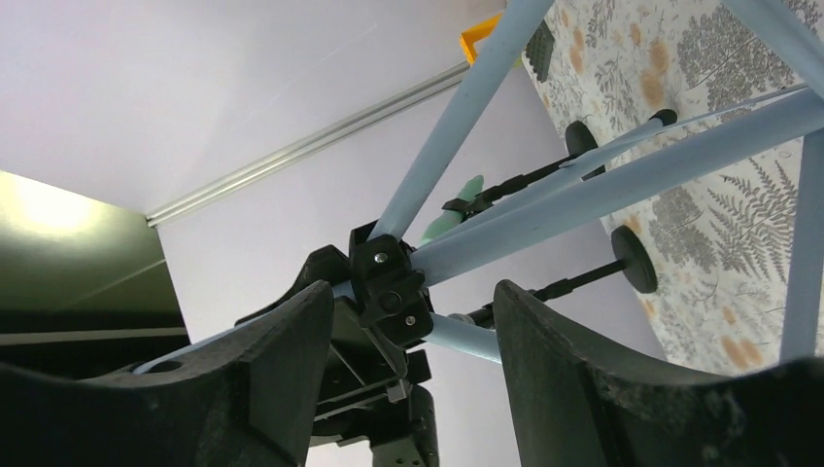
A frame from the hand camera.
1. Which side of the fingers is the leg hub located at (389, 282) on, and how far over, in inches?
Left by 0.4 in
